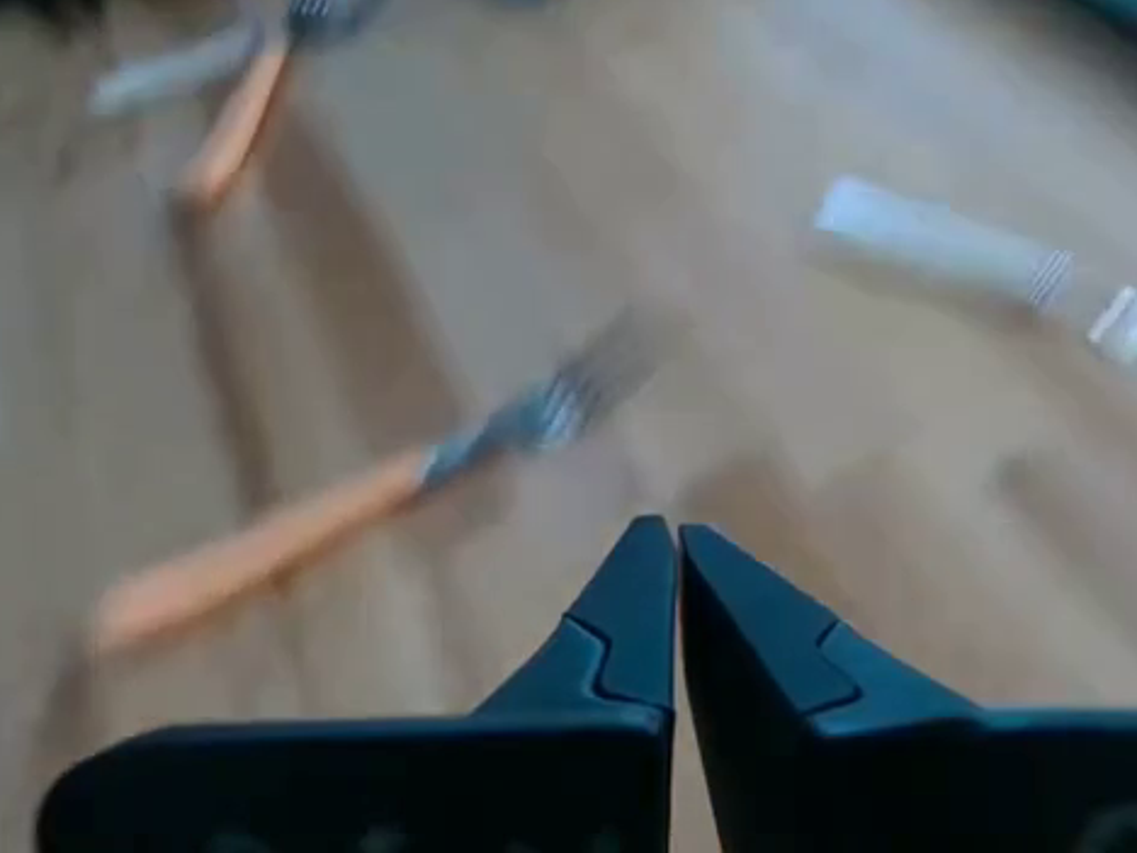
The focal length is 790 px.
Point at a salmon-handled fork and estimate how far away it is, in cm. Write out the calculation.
Location: (171, 596)
Opposite edges: (88, 648), (672, 337)
Apparent size = sqrt((672 - 88)**2 + (648 - 337)**2) = 662 px
Real size ~ 22.1 cm
Depth = focal length * real size / apparent size = 790 * 22.1 / 662 = 26.4 cm
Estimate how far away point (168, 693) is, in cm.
24.1
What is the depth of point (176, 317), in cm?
32.3
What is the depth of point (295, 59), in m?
0.409
